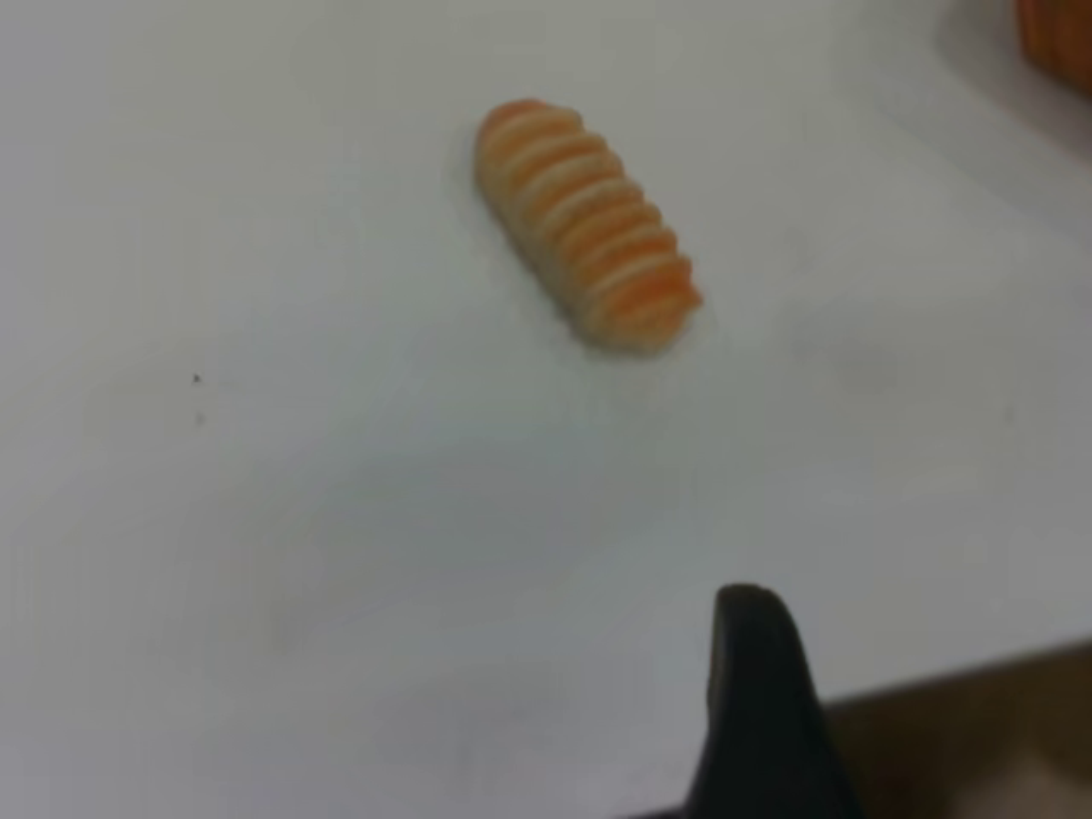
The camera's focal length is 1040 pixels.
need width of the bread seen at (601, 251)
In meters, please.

0.056 m

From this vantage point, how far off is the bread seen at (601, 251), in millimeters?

421 mm

